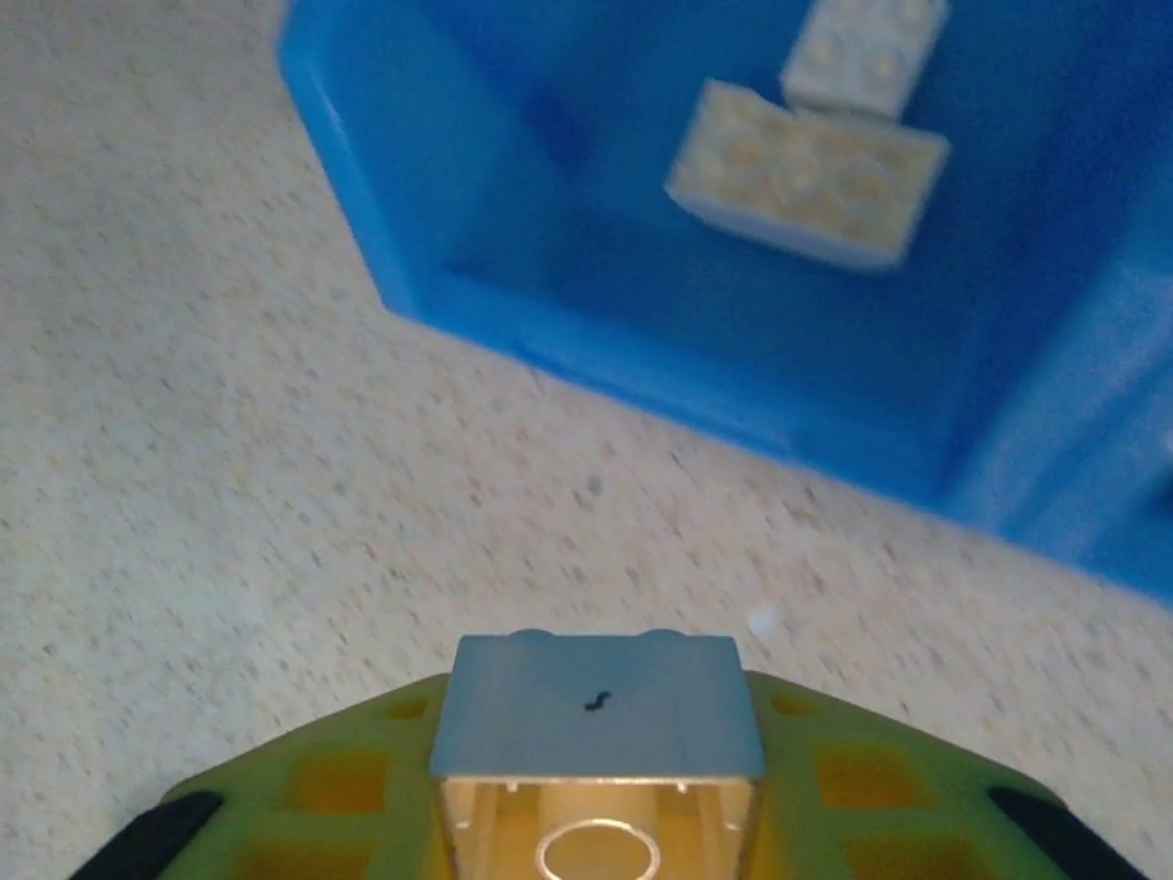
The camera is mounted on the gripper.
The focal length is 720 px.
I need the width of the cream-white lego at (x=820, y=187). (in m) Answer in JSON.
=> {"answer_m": 0.034}
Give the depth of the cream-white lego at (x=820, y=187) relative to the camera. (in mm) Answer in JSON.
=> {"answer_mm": 184}
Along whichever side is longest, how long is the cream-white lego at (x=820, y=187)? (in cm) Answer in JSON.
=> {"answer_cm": 6.4}
